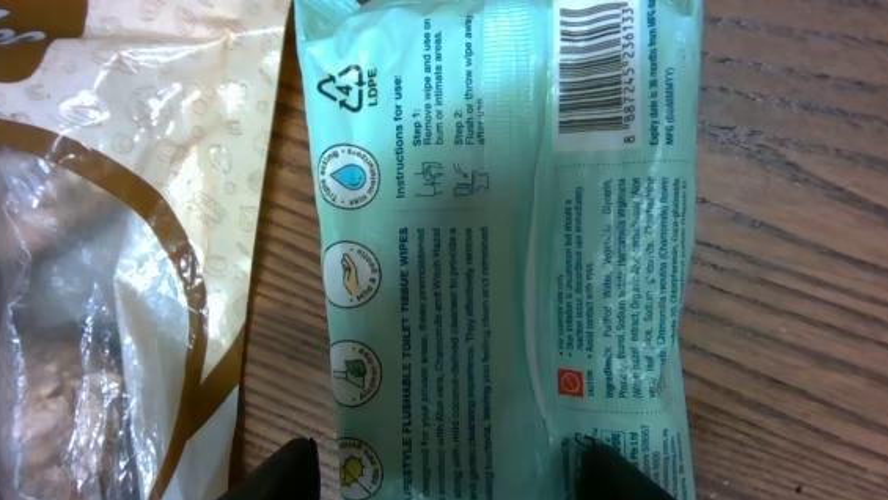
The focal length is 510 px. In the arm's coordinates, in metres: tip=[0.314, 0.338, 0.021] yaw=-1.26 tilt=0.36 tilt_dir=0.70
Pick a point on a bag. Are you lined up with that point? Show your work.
Bag: pixel (115, 91)
Where the gripper would land: (456, 460)
Gap right in the image ≈ -0.072 m
Gap up in the image ≈ 0.073 m
Image right, in the arm's axes = (cos(yaw), sin(yaw)) = (cos(-1.26), sin(-1.26)) = (0.306, -0.952)
Image up, in the arm's axes = (-sin(yaw), cos(yaw)) = (0.952, 0.306)
Move = gap right × image right + gap up × image up = -0.072 × (0.306, -0.952) + 0.073 × (0.952, 0.306) = (0.047, 0.091) m
Goal = tip + move = (0.314, 0.338) + (0.047, 0.091) = (0.361, 0.429) m
Distance to move = √(0.047² + 0.091²) = 0.102 m
Lined up (within 0.02 m)? 0.102 ≥ 0.02, so no
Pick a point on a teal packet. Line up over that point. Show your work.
Teal packet: pixel (502, 109)
Where the gripper would land: (456, 460)
Gap right in the image ≈ 0.008 m
Gap up in the image ≈ 0.067 m
Image right, in the arm's axes = (cos(yaw), sin(yaw)) = (cos(-1.26), sin(-1.26)) = (0.306, -0.952)
Image up, in the arm's axes = (-sin(yaw), cos(yaw)) = (0.952, 0.306)
Move = gap right × image right + gap up × image up = 0.008 × (0.306, -0.952) + 0.067 × (0.952, 0.306) = (0.066, 0.013) m
Goal = tip + move = (0.314, 0.338) + (0.066, 0.013) = (0.380, 0.351) m
Distance to move = √(0.066² + 0.013²) = 0.067 m
Lined up to begin with (within 0.02 m)? 0.067 ≥ 0.02, so no
